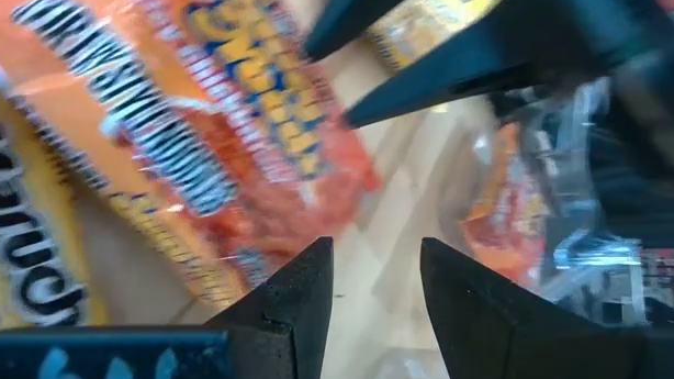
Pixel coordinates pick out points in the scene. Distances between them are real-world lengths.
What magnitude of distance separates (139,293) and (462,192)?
0.279 meters

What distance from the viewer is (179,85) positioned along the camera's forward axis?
0.362ft

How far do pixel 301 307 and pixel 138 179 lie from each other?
68mm

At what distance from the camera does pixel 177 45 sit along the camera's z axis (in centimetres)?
11.3

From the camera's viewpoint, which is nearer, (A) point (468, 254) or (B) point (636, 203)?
(A) point (468, 254)

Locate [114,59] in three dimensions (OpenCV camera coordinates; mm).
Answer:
(-62, -36, 100)

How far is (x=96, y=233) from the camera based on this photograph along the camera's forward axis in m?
0.125

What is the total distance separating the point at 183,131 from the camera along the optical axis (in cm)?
10.9

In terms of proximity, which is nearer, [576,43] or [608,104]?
[576,43]

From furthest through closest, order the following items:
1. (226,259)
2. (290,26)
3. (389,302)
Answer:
(389,302)
(290,26)
(226,259)

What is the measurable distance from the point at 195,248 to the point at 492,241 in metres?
0.251

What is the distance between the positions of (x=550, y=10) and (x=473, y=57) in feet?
0.072

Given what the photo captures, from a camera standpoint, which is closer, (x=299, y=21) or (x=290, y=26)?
(x=290, y=26)

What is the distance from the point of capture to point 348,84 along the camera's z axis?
23.4cm

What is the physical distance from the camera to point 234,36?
131 millimetres

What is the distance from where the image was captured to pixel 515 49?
0.320ft

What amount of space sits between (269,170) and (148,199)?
0.040 meters

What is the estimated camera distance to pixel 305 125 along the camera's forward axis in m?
0.148

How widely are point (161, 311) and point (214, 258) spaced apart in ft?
0.144

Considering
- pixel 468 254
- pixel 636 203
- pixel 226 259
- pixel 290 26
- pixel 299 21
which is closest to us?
pixel 226 259

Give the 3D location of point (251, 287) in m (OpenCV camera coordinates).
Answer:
(-0.028, 0.033, 0.119)

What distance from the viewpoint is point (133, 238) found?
0.133m

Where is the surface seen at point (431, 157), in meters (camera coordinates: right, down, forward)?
(0.081, -0.027, 0.301)
